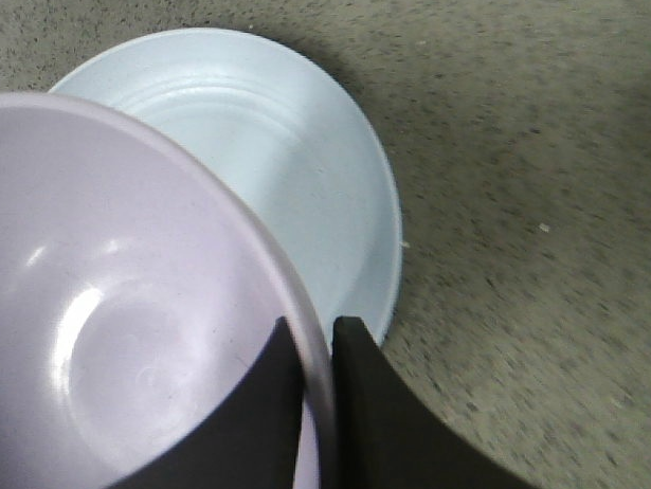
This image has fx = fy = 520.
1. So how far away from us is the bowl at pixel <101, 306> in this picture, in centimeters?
Approximately 15.6 cm
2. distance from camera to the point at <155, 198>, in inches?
Approximately 5.5 in
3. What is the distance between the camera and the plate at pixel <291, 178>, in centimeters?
Approximately 27.2 cm
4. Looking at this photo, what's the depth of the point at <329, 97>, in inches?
Approximately 10.3 in
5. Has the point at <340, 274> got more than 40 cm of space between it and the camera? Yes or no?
No
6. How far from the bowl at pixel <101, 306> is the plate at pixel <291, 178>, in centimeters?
Approximately 13.6 cm
